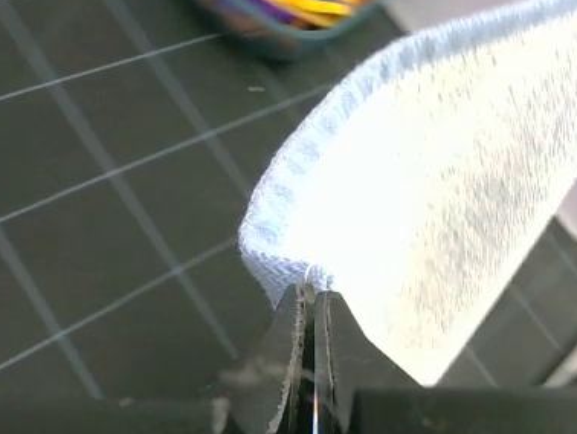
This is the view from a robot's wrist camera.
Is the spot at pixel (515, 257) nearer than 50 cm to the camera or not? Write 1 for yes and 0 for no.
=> 1
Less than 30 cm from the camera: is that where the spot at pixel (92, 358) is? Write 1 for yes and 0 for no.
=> 0
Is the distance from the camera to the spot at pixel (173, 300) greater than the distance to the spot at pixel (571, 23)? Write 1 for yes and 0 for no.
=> 1
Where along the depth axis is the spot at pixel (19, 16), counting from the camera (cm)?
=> About 59.5 cm.
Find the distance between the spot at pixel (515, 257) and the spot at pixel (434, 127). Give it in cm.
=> roughly 5.9 cm
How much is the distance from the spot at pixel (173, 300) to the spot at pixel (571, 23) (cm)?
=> ~39.6 cm
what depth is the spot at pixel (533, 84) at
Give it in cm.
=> Maybe 20.5 cm.
